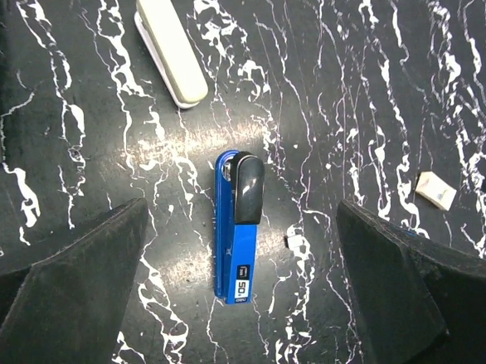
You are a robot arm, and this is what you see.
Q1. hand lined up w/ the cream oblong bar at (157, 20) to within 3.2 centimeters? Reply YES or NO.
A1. NO

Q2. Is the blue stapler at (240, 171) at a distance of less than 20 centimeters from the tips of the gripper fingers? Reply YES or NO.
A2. YES

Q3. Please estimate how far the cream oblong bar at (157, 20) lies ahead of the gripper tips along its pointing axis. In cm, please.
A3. About 19.6 centimeters.

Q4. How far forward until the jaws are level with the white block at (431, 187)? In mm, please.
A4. Approx. 171 millimeters.

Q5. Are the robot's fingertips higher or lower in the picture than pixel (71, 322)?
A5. The robot's fingertips are higher in the picture.

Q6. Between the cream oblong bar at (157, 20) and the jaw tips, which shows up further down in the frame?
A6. In the frame, the jaw tips appear further down.

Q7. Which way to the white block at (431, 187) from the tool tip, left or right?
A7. I'm going with right.

